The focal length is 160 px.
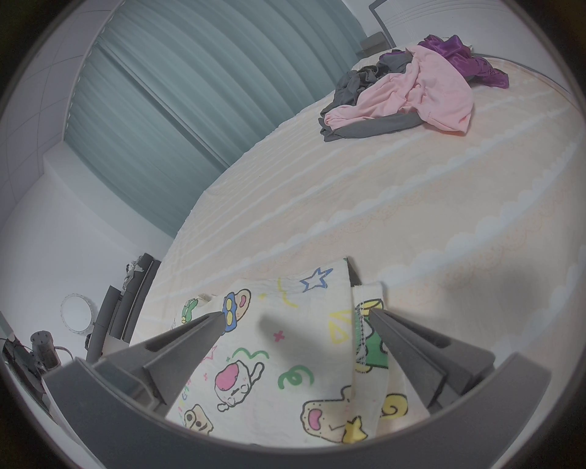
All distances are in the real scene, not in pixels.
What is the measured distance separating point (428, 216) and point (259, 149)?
2.944 feet

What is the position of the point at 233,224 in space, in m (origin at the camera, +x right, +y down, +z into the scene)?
(-0.132, -0.024, 0.341)

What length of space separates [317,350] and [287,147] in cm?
51.0

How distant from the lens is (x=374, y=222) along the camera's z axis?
0.444ft

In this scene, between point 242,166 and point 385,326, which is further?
point 242,166

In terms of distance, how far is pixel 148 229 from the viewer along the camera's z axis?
1.799 metres

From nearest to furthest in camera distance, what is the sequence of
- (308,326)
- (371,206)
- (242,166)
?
(308,326), (371,206), (242,166)

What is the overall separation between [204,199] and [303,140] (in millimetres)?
850

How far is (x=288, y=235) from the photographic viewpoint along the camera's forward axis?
0.660ft

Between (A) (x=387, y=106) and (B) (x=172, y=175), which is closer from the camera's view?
(A) (x=387, y=106)

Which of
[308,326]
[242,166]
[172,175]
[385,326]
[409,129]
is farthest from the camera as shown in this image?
[172,175]

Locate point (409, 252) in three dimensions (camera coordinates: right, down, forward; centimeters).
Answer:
(8.8, 1.3, 10.2)

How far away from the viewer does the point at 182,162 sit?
1.340m

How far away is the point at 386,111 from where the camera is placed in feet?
0.636

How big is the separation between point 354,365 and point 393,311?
45 millimetres

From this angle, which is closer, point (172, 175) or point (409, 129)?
point (409, 129)

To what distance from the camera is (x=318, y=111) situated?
57.1 cm

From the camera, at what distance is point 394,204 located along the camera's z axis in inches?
5.18

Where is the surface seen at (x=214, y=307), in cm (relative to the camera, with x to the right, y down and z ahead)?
(-8.6, 7.9, 15.5)

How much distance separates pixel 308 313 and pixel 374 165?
0.186 m

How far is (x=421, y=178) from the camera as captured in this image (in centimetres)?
12.5

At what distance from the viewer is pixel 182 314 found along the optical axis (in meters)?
0.194

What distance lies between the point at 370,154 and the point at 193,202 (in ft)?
6.614
